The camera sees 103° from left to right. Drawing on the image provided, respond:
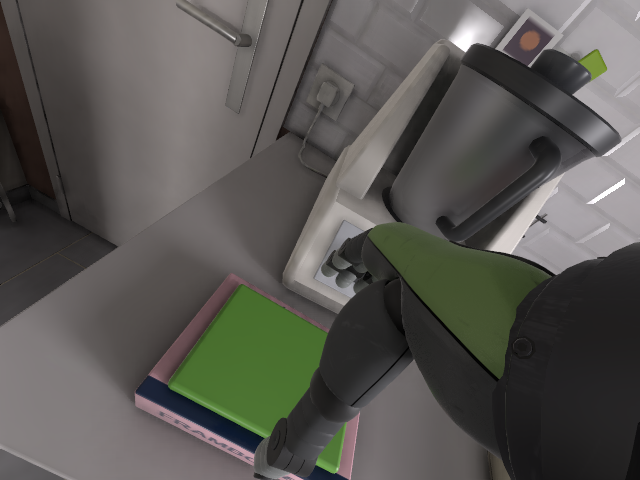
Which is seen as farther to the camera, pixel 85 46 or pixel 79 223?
pixel 79 223

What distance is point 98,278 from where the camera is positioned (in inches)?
9.37

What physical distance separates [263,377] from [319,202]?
0.762 feet

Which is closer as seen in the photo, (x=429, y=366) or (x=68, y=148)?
(x=429, y=366)

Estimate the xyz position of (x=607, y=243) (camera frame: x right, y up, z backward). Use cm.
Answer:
(66.7, -0.8, -58.9)

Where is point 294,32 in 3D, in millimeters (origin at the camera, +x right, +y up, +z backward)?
(-52, 420, -514)

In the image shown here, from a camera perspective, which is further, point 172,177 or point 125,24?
point 172,177

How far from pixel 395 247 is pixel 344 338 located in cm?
4.0

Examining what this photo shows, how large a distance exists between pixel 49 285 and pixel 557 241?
64.93 inches

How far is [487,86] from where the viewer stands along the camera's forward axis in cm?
24.6

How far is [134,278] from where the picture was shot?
0.252 metres

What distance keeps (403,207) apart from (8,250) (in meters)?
1.454

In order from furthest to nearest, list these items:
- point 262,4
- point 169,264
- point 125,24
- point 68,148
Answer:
point 68,148, point 125,24, point 262,4, point 169,264

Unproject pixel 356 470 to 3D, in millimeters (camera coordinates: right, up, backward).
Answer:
(34, -212, -233)

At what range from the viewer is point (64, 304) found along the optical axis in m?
0.214

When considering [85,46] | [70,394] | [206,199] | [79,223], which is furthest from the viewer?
[79,223]

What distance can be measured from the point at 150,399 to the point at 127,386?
0.048 meters

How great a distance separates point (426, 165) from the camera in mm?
315

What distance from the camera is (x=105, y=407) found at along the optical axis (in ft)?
0.612

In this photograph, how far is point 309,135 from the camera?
2.083ft

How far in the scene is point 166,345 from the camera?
0.228 meters

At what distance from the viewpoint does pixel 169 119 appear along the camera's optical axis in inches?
27.95

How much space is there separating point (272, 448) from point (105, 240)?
56.39 inches
